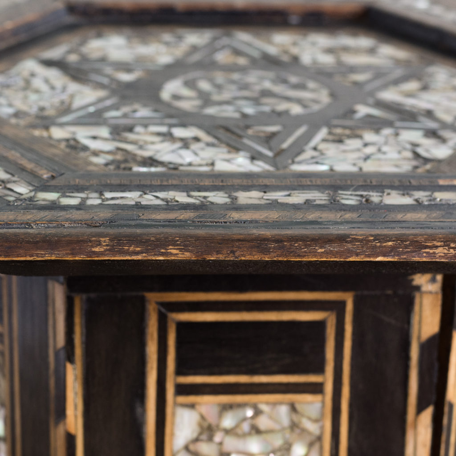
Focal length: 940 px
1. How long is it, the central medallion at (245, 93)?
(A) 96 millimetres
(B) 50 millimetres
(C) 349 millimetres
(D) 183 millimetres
(A)
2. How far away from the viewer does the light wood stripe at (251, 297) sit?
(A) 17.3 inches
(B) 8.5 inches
(A)
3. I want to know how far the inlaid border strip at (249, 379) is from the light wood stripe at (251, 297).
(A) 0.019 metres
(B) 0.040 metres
(B)
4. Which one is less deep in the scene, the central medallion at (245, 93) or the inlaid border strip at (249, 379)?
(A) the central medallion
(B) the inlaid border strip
(B)
